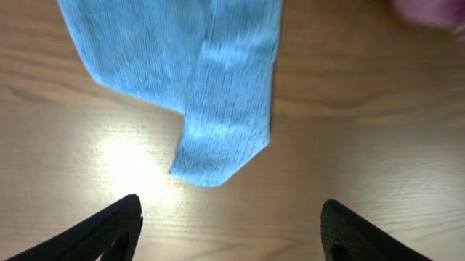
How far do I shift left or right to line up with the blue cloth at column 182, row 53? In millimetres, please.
47 mm left.
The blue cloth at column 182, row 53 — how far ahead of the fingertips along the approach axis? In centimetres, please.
About 16.2 cm.
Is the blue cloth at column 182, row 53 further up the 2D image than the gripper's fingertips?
Yes.
